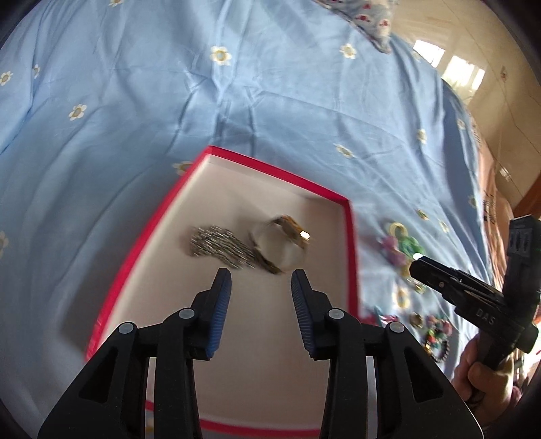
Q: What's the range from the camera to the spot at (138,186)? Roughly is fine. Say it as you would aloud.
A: twenty-one centimetres
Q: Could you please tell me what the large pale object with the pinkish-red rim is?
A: It is a shallow, open box.
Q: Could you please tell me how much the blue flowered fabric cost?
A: Sorry, I can't tell from the photo.
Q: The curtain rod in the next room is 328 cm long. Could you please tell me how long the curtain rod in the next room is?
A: The curtain rod in the next room is 328 cm long.
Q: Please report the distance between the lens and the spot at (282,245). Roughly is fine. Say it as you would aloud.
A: twenty-three centimetres
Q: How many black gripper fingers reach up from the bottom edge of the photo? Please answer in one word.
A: Two
